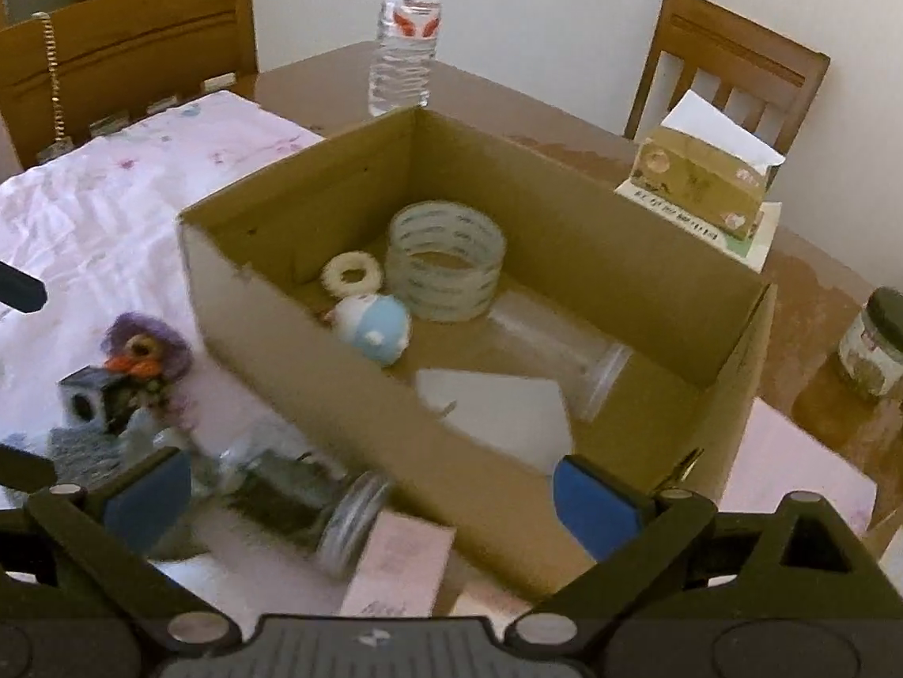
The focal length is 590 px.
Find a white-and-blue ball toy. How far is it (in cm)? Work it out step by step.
Pixel: (374, 325)
Endpoints: (341, 300), (407, 345)
Span in the image = √((407 - 341)² + (345 - 300)²) = 80 px
Physical span ≈ 4.8 cm
Distance from the camera = focal length × physical span / span in the image = 590 × 4.8 / 80 = 35.4 cm
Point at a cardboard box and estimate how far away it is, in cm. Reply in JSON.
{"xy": [694, 315], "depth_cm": 34.9}
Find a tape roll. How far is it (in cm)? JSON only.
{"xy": [338, 268], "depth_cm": 42.1}
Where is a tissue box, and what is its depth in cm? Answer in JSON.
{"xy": [681, 168], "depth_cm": 49.0}
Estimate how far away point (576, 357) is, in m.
0.336
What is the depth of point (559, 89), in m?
1.328
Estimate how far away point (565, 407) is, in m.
0.337
